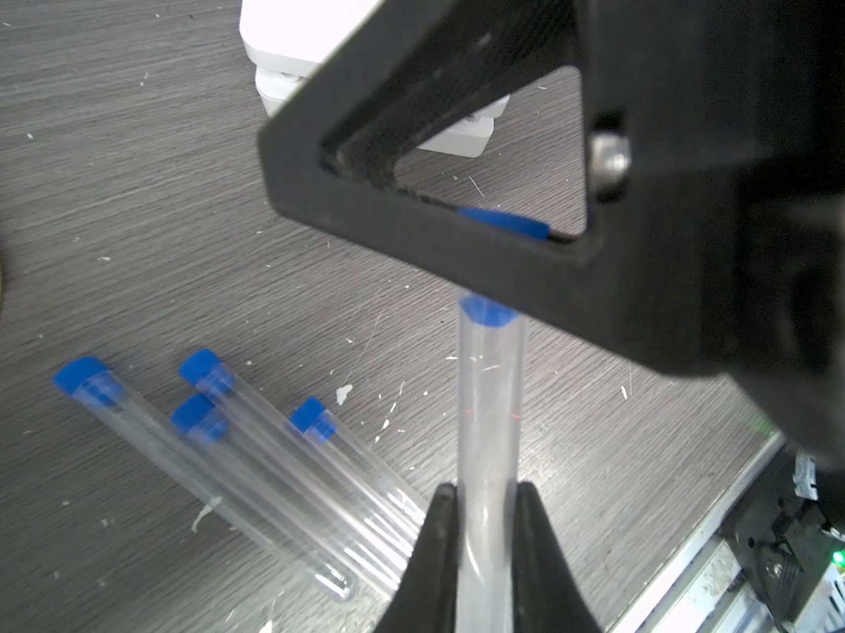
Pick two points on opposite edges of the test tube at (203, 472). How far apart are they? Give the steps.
True size ≈ 16.4 cm
Edges: (67, 364), (355, 593)
Size in the image = √((355 - 67)² + (593 - 364)²) = 368 px
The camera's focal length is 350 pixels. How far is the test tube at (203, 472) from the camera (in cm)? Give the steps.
Depth = focal length × true size / size in the image = 350 × 16.4 / 368 = 15.6 cm
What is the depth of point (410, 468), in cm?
19.8
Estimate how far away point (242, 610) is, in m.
0.162
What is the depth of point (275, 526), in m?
0.172
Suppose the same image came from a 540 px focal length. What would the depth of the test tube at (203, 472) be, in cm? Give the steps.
Depth = focal length × true size / size in the image = 540 × 16.4 / 368 = 24.1 cm
